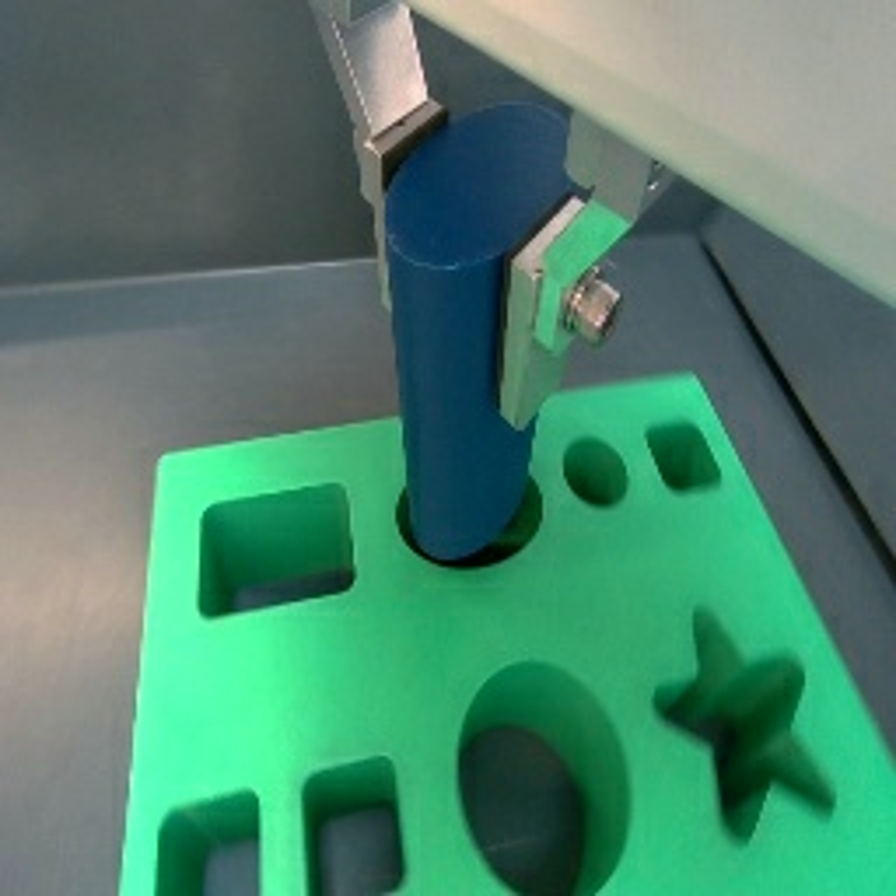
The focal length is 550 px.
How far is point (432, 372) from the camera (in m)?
0.132
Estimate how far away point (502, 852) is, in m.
0.194
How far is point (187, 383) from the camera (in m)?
0.287
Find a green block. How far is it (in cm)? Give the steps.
Pixel: (656, 631)
Edge pixels: (145, 637), (827, 637)
Span in the image = 827 - 145 = 682 px
True span: about 23.0 cm
Distance from the camera = focal length * true span / span in the image = 550 * 23.0 / 682 = 18.5 cm
